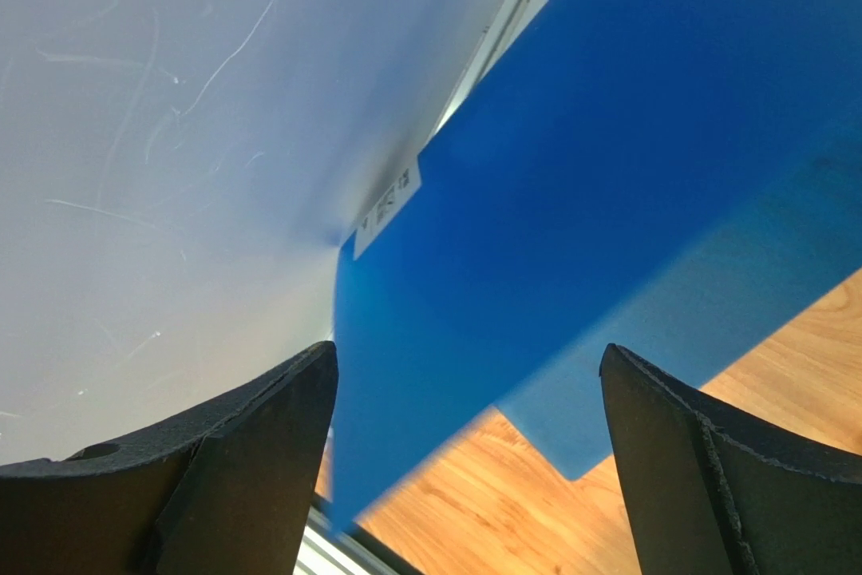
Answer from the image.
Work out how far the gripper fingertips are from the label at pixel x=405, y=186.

9.7in

